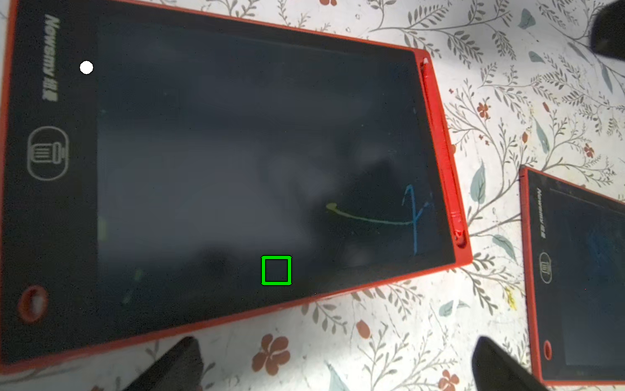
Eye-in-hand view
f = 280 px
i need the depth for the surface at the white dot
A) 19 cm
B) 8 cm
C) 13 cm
C
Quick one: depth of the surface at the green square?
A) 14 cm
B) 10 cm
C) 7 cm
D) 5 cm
A
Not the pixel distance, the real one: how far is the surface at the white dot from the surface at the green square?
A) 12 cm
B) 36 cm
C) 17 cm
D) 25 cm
A
